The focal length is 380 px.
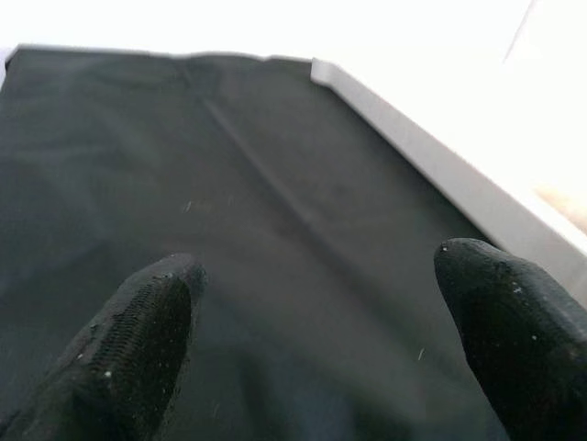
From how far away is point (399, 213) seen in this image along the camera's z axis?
0.253 m

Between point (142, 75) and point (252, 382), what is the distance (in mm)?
368

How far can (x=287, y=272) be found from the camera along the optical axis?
190 mm

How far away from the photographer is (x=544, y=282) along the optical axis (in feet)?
0.225

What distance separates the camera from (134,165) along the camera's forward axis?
0.249 metres

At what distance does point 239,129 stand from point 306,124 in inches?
2.73

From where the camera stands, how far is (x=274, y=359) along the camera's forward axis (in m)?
0.149

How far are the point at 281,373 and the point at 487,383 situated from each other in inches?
3.38

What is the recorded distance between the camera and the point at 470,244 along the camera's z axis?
0.088 meters

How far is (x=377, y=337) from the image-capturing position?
6.49 inches

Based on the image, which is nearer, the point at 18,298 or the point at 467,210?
the point at 18,298

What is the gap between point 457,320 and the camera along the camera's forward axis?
0.087m

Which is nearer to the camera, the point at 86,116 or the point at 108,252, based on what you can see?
the point at 108,252

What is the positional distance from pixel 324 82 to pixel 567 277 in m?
0.352

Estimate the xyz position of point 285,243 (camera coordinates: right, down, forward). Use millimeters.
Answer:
(-5, 13, 208)

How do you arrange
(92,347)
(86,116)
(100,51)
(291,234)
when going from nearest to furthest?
(92,347) < (291,234) < (86,116) < (100,51)

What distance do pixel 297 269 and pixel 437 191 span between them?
0.152 m

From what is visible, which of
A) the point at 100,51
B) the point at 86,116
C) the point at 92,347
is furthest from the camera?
the point at 100,51

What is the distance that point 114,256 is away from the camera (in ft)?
0.585

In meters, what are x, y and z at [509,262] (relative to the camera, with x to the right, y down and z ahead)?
(0.044, 0.009, 0.075)

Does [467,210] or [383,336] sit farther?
[467,210]

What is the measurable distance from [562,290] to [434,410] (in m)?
0.092

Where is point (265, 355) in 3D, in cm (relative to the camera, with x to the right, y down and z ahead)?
(-1.2, 5.5, 15.0)
